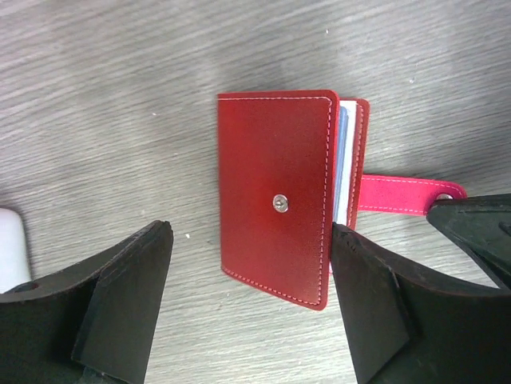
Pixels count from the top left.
| the red card holder located at (277,146) lateral side | Right |
